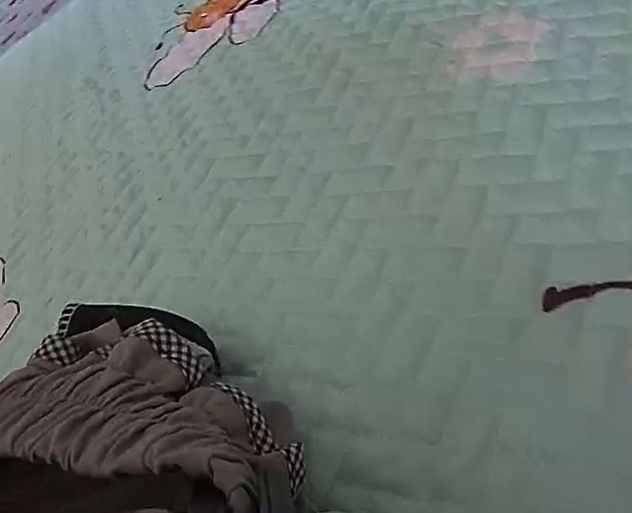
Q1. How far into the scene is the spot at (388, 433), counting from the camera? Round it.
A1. Roughly 20 centimetres from the viewpoint.

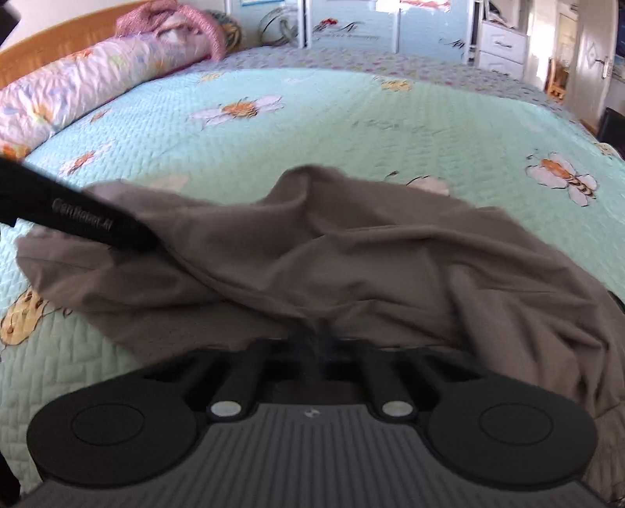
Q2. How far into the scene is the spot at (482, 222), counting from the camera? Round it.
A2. Roughly 17 centimetres from the viewpoint.

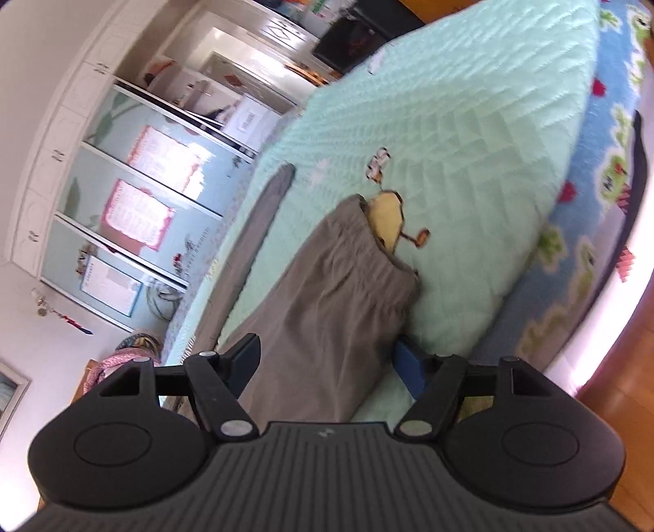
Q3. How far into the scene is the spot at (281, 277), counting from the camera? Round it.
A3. Roughly 28 centimetres from the viewpoint.

